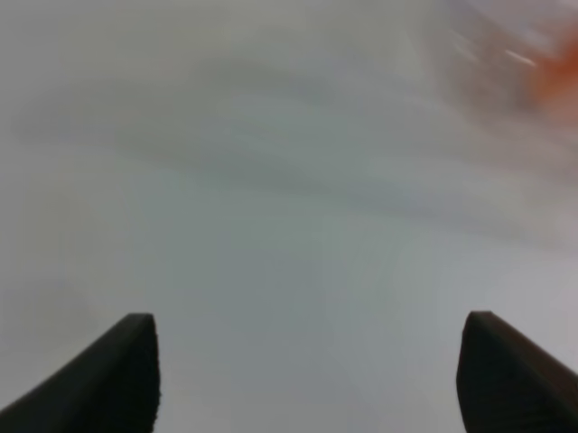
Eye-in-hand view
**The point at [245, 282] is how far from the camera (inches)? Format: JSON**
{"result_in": 5.9}

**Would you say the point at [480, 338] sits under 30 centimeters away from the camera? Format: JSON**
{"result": true}

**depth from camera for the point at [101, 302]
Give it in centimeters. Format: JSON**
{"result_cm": 14.3}

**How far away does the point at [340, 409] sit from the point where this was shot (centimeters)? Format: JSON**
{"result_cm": 15.1}

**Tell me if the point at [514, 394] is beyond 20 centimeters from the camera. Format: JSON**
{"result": false}

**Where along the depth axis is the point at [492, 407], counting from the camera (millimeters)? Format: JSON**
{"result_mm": 104}

